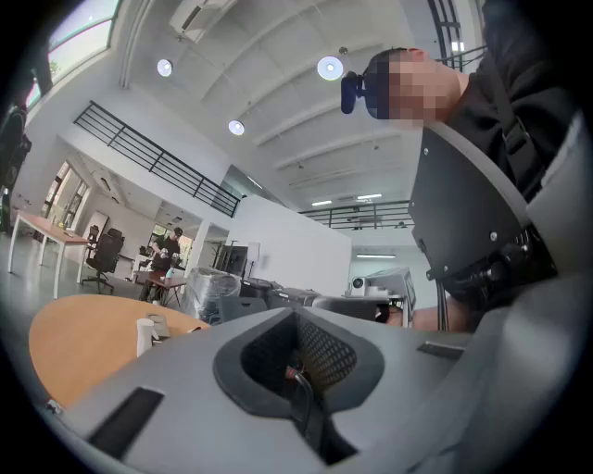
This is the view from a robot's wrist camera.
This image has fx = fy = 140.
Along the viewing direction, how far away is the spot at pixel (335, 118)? Around 14.2ft
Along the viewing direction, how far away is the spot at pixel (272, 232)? Around 13.4ft
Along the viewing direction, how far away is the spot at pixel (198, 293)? Around 5.1ft
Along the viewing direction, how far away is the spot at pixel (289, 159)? Around 22.1ft
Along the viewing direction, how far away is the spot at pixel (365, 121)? Around 13.4ft
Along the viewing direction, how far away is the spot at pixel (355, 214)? Around 16.8ft
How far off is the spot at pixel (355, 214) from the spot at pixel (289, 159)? Around 14.3ft
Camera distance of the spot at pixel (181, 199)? Around 12.9ft
